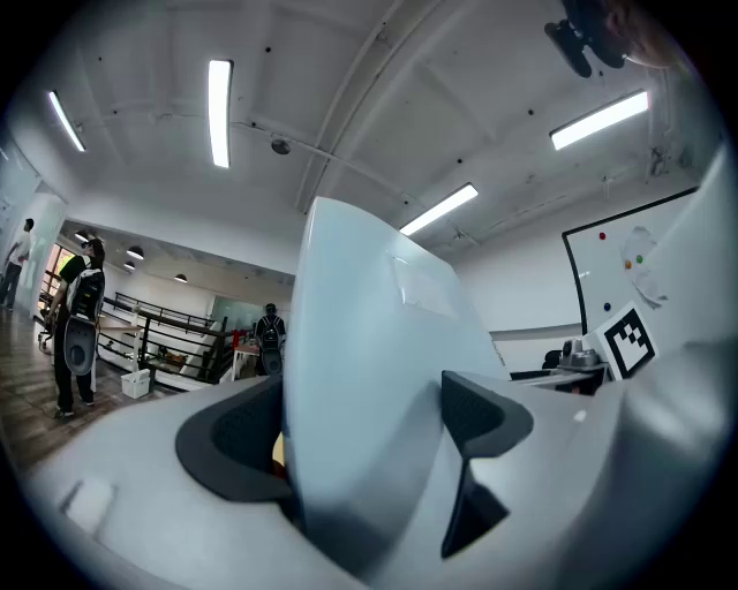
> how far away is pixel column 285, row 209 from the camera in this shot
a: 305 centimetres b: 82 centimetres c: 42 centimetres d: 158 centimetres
a
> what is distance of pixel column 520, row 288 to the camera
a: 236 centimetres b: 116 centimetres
a
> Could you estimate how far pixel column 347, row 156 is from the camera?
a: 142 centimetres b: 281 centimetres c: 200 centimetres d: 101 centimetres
c
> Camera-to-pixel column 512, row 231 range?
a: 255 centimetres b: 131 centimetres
a
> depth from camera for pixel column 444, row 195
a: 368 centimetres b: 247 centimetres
b
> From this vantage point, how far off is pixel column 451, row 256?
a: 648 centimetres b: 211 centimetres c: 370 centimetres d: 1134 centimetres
c
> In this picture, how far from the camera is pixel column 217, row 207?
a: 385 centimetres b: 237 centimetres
b
